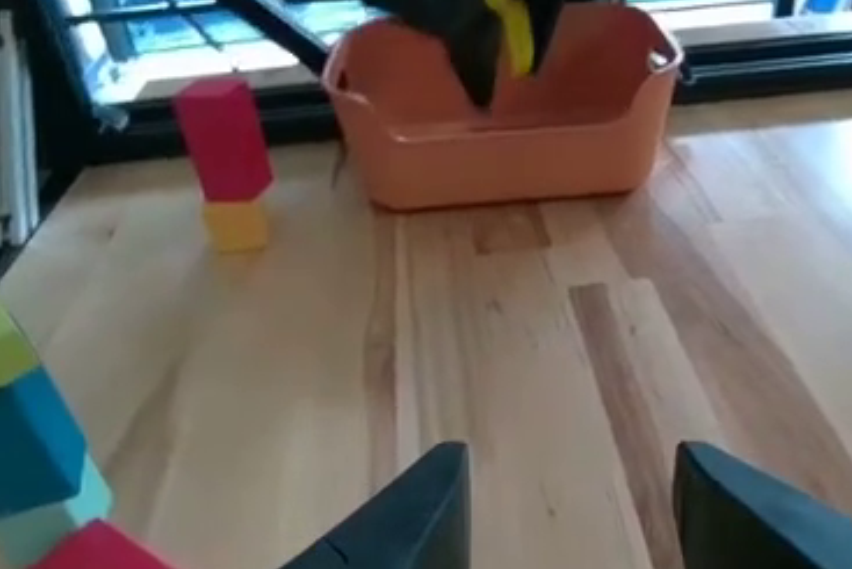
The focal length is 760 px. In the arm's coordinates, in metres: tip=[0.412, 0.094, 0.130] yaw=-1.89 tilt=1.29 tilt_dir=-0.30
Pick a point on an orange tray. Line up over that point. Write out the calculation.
Orange tray: pixel (567, 135)
Going straight down, the gripper lands: below the image
Offset right in the image ≈ 0.016 m
Offset up in the image ≈ 0.335 m
Image right, in the arm's axes = (cos(yaw), sin(yaw)) = (cos(-1.89), sin(-1.89)) = (-0.314, -0.949)
Image up, in the arm's axes = (-sin(yaw), cos(yaw)) = (0.949, -0.314)
Move = offset right × image right + offset up × image up = 0.016 × (-0.314, -0.949) + 0.335 × (0.949, -0.314) = (0.313, -0.120) m
Goal = tip + move = (0.412, 0.094) + (0.313, -0.120) = (0.725, -0.026) m
Distance to move = √(0.313² + (-0.120)²) = 0.335 m
Lined up already (within 0.02 m)? 0.335 ≥ 0.02, so no
